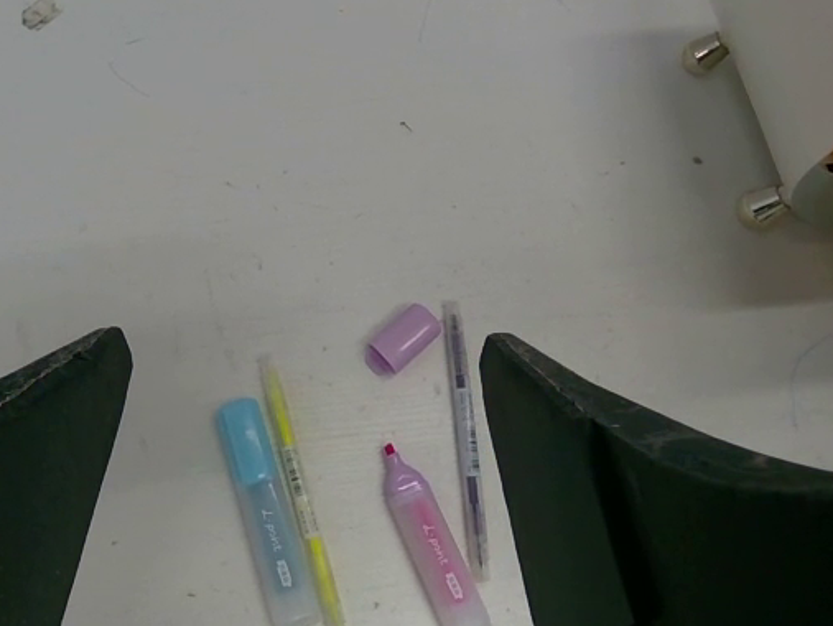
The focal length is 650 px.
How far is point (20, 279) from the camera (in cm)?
37.9
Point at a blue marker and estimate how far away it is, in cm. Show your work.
Pixel: (288, 588)
Opposite edges: (245, 521), (289, 508)
Size in pixels = √((289 − 245)² + (521 − 508)²) = 46 px
Physical size ≈ 2.4 cm
Depth = focal length × physical size / size in pixels = 650 × 2.4 / 46 = 33.9 cm
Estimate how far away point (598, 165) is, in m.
0.439
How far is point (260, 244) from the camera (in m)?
0.399
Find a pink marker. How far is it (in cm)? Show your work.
Pixel: (442, 567)
Opposite edges: (409, 552), (450, 534)
Size in pixels = √((450 − 409)² + (552 − 534)²) = 45 px
Physical size ≈ 2.3 cm
Depth = focal length × physical size / size in pixels = 650 × 2.3 / 45 = 33.2 cm
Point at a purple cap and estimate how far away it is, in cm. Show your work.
Pixel: (412, 328)
Opposite edges: (372, 369), (431, 311)
Size in pixels = √((431 − 372)² + (369 − 311)²) = 83 px
Physical size ≈ 4.8 cm
Depth = focal length × physical size / size in pixels = 650 × 4.8 / 83 = 37.6 cm
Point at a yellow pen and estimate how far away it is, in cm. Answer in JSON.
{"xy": [274, 389], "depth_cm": 36.5}
